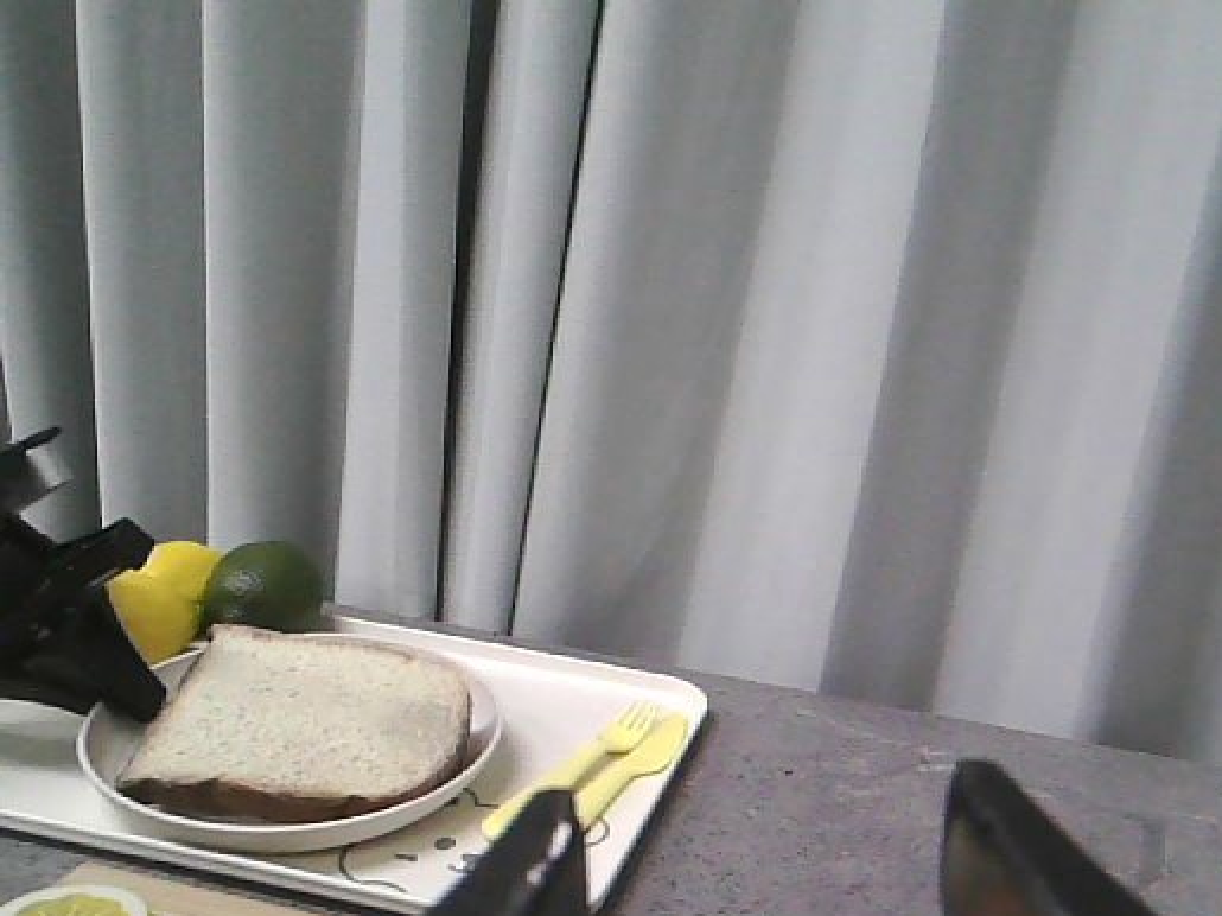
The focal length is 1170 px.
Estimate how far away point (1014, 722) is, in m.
0.791
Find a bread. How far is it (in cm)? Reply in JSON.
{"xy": [281, 729], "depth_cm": 55.2}
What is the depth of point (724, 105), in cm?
72.8
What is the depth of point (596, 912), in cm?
52.2
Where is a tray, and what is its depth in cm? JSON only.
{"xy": [556, 698], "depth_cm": 71.6}
